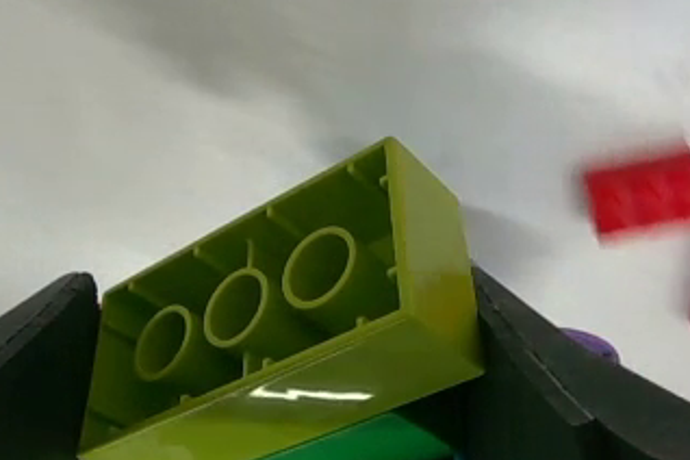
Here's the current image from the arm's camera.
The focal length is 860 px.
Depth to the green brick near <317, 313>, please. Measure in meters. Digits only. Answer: 0.120
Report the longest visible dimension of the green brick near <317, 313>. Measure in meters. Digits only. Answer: 0.064
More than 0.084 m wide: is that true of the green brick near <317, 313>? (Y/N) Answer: N
